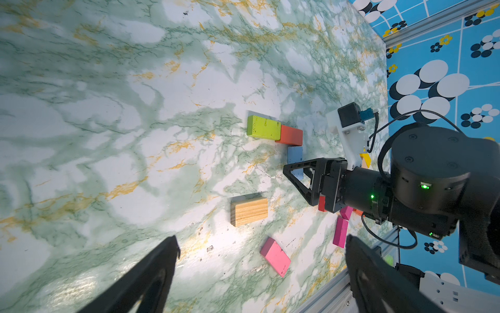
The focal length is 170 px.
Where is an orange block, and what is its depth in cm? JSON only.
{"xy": [292, 135], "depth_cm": 32.4}
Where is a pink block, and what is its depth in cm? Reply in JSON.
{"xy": [271, 251], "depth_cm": 28.5}
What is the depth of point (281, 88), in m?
0.332
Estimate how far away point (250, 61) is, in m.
0.290
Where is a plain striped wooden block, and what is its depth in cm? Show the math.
Location: (249, 211)
Edge pixels: (247, 200), (251, 222)
Size in the image = sqrt((251 - 247)^2 + (222 - 200)^2) = 22 px
True size: about 3.2 cm
Distance = focal length * true size / size in the image = 170 * 3.2 / 22 = 24.7 cm
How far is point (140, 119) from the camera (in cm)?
19.4
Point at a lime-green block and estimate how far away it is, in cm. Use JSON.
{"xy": [264, 128], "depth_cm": 28.4}
